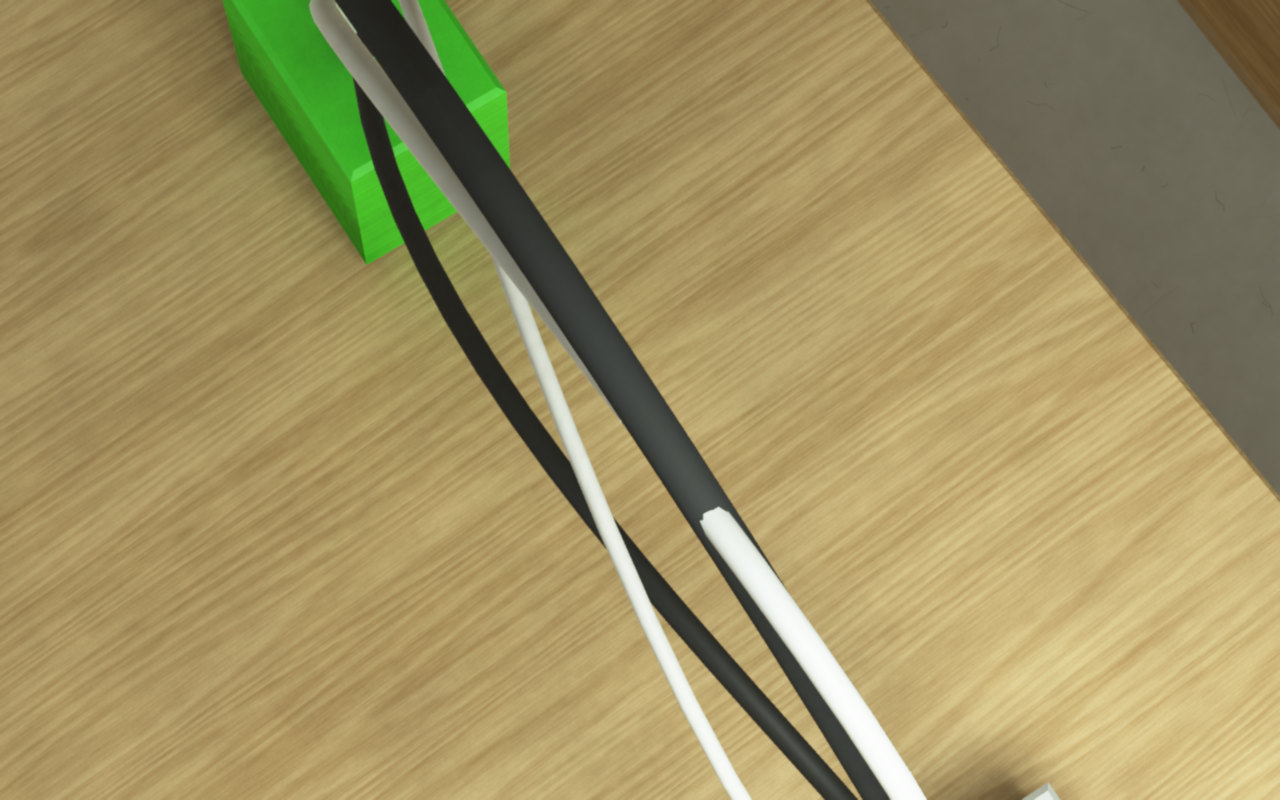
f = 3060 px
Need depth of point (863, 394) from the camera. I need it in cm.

92.3

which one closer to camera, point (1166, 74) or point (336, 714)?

point (336, 714)

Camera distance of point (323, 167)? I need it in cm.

89.5

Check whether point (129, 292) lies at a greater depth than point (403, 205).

yes

